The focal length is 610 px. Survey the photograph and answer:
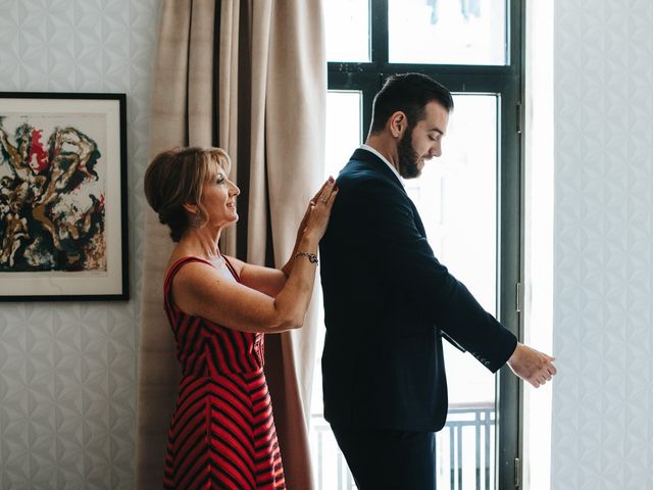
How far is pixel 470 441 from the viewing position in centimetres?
238

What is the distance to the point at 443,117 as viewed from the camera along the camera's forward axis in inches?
59.3

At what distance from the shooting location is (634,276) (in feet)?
7.29

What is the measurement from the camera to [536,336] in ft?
7.47

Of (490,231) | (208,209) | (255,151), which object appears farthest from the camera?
(490,231)

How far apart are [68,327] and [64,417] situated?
0.30 m

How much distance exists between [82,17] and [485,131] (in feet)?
4.89

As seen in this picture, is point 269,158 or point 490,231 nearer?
point 269,158

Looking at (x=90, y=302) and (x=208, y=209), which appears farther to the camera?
(x=90, y=302)

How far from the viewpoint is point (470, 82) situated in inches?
90.4

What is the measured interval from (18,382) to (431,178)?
1628 millimetres

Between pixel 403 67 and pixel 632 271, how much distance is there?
1111 millimetres

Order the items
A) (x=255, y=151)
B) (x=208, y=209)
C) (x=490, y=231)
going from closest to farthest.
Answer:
(x=208, y=209) < (x=255, y=151) < (x=490, y=231)

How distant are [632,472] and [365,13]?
6.44 ft

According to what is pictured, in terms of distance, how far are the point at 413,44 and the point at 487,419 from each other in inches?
57.5

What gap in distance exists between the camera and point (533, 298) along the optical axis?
2.30 meters

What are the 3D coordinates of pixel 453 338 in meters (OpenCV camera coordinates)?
(0.29, 0.21, 1.38)

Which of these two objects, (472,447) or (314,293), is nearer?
(314,293)

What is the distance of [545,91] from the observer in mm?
2203

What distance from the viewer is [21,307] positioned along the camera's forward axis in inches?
80.7

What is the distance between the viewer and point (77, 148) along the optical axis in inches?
80.0

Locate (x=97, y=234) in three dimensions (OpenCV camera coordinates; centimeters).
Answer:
(-77, -4, 205)

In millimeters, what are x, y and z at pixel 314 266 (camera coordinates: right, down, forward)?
(-28, 52, 1459)
